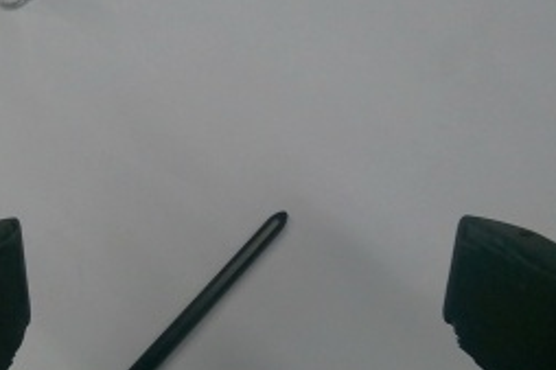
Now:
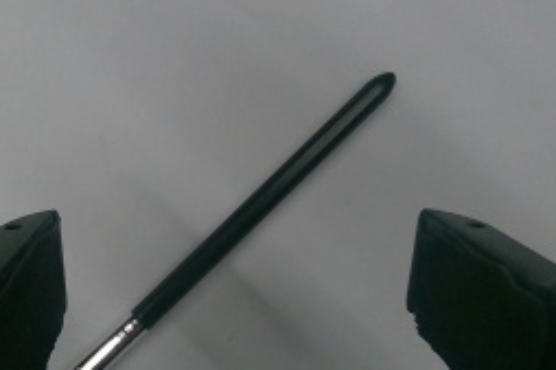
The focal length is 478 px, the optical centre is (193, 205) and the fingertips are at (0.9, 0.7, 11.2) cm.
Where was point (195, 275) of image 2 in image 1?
[152, 365]
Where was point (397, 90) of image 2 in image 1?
[290, 221]
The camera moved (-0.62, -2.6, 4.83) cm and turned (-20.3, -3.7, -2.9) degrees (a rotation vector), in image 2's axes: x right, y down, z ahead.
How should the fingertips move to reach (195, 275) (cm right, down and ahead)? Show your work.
Match in image 1: (152, 365)
Lens distortion: small
Without the rotation = (152, 365) rotated by (20.3, 3.7, 2.9) degrees = (181, 188)
Parallax in y = 188 - 275 = -87 px
Pixels from centre = 188 - 205 = -17 px
Depth = (focal length × move down - pixels from centre × move ahead) / parallax = (478 × (-2.6) - (-17) × 4.83) / (-87) = (-1242.8 - (-82.11)) / (-87) = -1160.69 / (-87) = 13.3 cm
Right of the camera = (x - centre x) × depth / focal length = (195 - 193) × 13.3 / 478 = 0.1 cm
Down from the camera = (y - centre y) × depth / focal length = (275 - 205) × 13.3 / 478 = 1.9 cm
From the fingertips = (right, down, depth) - fingertips = (0.1, 1.9, 13.3) - (0.9, 0.7, 11.2) = (-0.8, 1.2, 2.1) cm
If I closed now, would that point be between the fingertips? no
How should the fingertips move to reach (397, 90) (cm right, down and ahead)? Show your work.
Match in image 1: (290, 221)
Lens distortion: small
Without the rotation = (290, 221) rotated by (20.3, 3.7, 2.9) degrees = (332, 51)
Parallax in x = 332 - 397 = -65 px
Pixels from centre = 332 - 193 = 139 px
Depth = (focal length × move right - pixels from centre × move ahead) / parallax = (478 × (-0.62) - 139 × 4.83) / (-65) = (-296.36 - 671.37) / (-65) = -967.73 / (-65) = 14.9 cm
Right of the camera = (x - centre x) × depth / focal length = (397 - 193) × 14.9 / 478 = 6.4 cm
Down from the camera = (y - centre y) × depth / focal length = (90 - 205) × 14.9 / 478 = -3.6 cm
From the fingertips = (right, down, depth) - fingertips = (6.4, -3.6, 14.9) - (0.9, 0.7, 11.2) = (5.5, -4.3, 3.7) cm
If I closed now, would that point be between the fingertips? no
